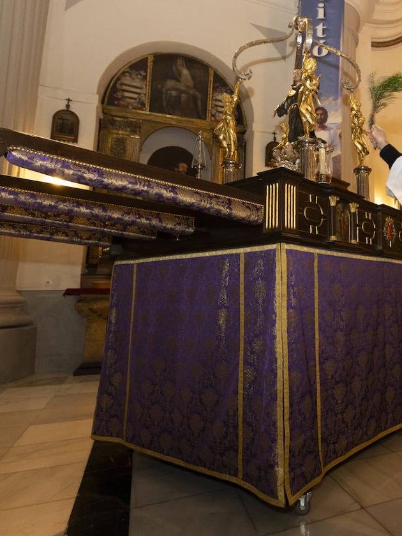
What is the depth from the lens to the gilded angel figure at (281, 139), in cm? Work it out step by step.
Edges: (283, 121), (274, 154)
Actual span parallel to the image plane ≈ 24.2 cm
Apparent span = √((283 - 274)² + (154 - 121)²) = 34 px
Focal length ≈ 360 px
Depth = focal length · actual span / apparent span = 360 · 24.2 / 34 = 256.2 cm
